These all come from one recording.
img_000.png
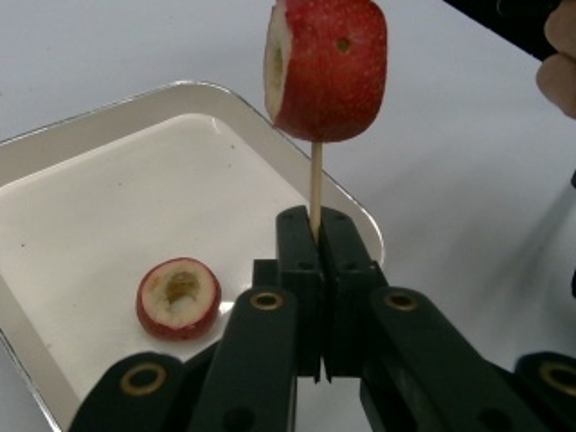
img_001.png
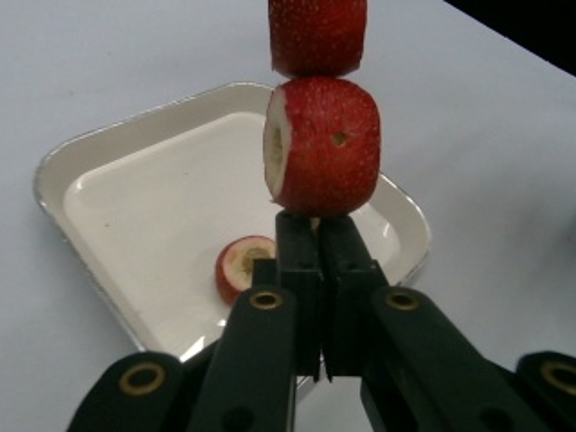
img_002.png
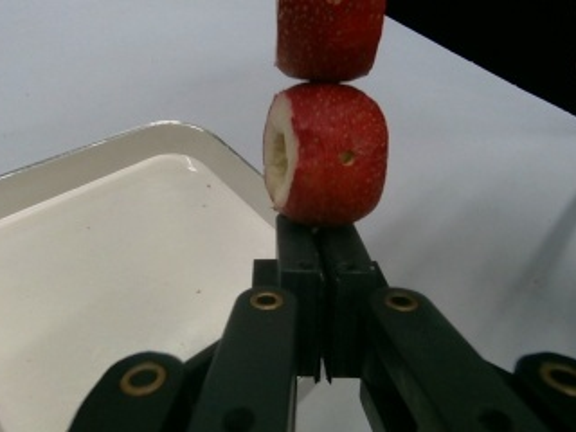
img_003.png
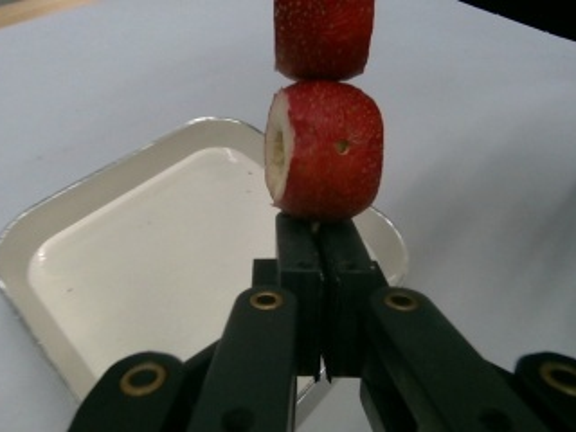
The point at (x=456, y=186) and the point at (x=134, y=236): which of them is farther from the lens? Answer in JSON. {"answer": "point at (x=456, y=186)"}
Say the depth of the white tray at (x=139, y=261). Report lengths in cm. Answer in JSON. {"answer_cm": 18.7}
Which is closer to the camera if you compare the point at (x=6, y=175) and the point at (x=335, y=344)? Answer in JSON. {"answer": "point at (x=335, y=344)"}
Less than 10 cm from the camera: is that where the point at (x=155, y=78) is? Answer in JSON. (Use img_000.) {"answer": false}
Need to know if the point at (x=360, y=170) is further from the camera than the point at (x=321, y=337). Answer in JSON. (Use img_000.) {"answer": true}
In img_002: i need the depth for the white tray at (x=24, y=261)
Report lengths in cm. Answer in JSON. {"answer_cm": 16.1}
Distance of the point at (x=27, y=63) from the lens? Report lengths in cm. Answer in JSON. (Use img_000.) {"answer_cm": 22.1}
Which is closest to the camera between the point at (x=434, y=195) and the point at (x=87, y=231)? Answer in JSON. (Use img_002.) {"answer": "point at (x=87, y=231)"}
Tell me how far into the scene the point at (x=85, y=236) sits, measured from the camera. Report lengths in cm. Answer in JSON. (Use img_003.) {"answer_cm": 19.4}
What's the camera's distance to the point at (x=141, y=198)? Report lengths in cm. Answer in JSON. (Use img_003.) {"answer_cm": 21.2}
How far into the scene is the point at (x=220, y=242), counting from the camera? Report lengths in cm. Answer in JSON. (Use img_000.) {"answer_cm": 18.2}
